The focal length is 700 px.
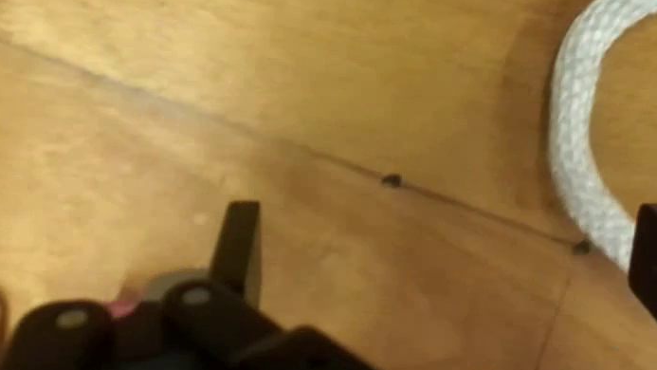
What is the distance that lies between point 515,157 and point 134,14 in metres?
0.137

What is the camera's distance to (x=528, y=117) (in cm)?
23.4

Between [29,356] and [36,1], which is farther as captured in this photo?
[36,1]

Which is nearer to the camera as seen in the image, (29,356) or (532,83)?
(29,356)

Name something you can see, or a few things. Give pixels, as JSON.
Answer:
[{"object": "white rope", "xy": [574, 103]}]

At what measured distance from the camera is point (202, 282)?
118 millimetres

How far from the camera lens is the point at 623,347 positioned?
0.816 ft

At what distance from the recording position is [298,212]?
238 millimetres

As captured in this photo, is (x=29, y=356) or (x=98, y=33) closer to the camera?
(x=29, y=356)

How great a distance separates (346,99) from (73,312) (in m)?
0.141

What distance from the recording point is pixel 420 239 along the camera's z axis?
0.241m

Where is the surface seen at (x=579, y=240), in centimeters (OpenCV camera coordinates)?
(8.6, 1.9, 24.2)

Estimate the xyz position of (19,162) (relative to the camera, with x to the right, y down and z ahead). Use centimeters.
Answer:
(-10.4, -0.8, 23.3)

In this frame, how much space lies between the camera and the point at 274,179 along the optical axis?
0.774 ft

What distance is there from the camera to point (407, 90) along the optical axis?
0.232m

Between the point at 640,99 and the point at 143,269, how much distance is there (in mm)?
178

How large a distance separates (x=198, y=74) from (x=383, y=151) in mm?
67

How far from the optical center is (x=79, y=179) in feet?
0.769
